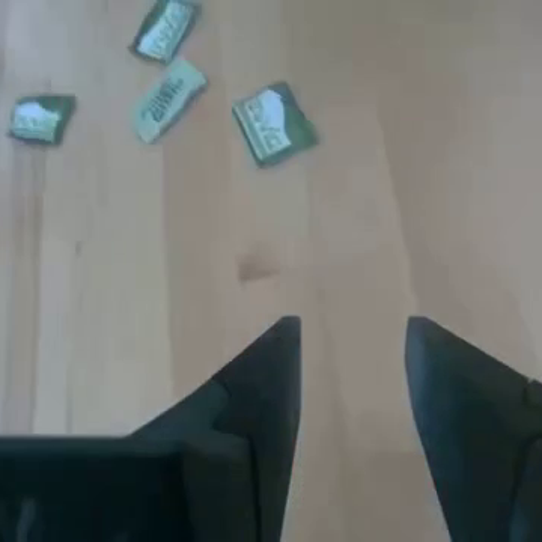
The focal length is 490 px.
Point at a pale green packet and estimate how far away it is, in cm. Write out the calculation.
Position in the image: (164, 103)
Edge pixels: (138, 133), (194, 68)
Size in the image = sqrt((194 - 138)^2 + (133 - 68)^2) = 86 px
Actual size ≈ 5.8 cm
Depth = focal length * actual size / size in the image = 490 * 5.8 / 86 = 33.0 cm
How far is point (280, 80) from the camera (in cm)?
31.0
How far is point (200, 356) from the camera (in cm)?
27.0
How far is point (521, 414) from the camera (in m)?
0.06
